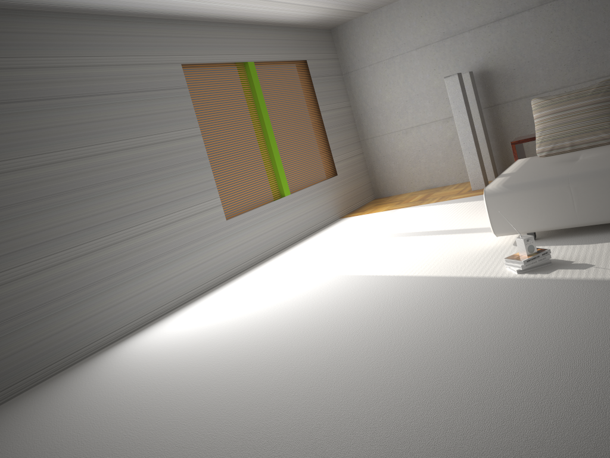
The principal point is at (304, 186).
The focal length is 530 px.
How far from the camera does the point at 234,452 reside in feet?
8.09

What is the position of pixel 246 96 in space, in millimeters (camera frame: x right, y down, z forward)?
(-804, -1231, 7215)

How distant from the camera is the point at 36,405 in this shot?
3.82 m

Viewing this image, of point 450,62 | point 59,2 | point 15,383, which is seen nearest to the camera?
point 15,383

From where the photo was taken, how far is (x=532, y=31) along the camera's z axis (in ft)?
25.1

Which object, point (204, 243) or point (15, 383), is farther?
point (204, 243)

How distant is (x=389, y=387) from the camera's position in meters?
2.67

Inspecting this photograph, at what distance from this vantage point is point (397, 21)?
8681 mm

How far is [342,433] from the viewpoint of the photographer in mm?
2378

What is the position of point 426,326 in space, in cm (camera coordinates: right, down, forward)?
(76, 88, 330)

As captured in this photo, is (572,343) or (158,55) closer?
(572,343)

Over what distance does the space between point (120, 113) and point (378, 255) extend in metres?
3.02

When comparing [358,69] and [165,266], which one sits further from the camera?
[358,69]

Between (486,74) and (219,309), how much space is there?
18.3ft

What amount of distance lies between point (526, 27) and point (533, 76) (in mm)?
712

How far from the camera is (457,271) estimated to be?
4.21 m

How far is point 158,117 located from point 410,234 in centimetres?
310

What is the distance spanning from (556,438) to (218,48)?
19.5 feet

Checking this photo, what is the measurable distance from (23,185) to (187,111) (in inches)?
85.4

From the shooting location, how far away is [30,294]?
14.3ft

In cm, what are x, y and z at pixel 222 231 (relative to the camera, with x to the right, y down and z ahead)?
(-98, 53, 628)

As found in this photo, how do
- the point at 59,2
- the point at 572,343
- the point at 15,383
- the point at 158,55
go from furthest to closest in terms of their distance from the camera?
the point at 158,55, the point at 59,2, the point at 15,383, the point at 572,343

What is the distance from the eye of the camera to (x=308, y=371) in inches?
123
